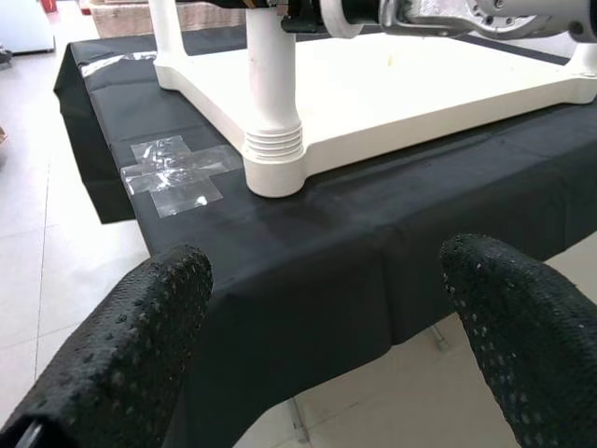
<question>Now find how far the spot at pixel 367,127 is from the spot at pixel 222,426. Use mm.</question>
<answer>roughly 255 mm</answer>
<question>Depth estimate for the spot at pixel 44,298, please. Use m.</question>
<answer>roughly 1.133 m</answer>
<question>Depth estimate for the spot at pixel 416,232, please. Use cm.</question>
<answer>roughly 26.9 cm</answer>
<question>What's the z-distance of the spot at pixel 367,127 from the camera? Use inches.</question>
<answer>roughly 12.8 in</answer>
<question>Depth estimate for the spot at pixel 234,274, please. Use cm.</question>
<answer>roughly 23.9 cm</answer>
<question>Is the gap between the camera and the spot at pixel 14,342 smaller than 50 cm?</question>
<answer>nope</answer>
